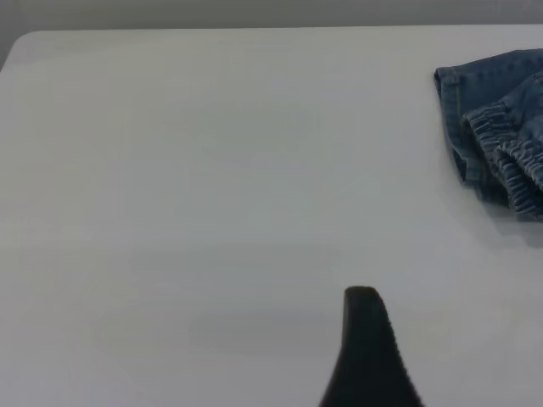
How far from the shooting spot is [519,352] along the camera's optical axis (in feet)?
1.465

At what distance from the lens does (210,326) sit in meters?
0.465

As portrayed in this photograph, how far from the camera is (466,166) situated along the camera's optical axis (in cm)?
55.1

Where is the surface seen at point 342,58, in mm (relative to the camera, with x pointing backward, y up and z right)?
(-676, 196, 84)

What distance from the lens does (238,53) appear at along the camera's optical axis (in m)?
0.689

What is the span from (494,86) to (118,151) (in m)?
0.446

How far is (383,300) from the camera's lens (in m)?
0.476

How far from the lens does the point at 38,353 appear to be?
17.85 inches

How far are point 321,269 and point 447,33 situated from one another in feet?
1.333

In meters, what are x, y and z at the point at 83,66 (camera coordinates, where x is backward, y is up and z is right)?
(-0.678, 0.186, -0.250)

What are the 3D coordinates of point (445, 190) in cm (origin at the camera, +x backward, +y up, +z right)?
(-54.6, 2.0, 17.6)

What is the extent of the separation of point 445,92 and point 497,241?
0.664 feet

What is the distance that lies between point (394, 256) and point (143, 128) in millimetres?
323

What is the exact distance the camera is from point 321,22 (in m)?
0.785

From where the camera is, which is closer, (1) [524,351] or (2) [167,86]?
(1) [524,351]

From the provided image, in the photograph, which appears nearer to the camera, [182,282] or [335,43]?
[182,282]

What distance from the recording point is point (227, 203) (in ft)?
1.784

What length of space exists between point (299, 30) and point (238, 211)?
1.025 ft

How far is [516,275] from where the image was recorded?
1.594 feet

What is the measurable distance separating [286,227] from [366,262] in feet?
0.283
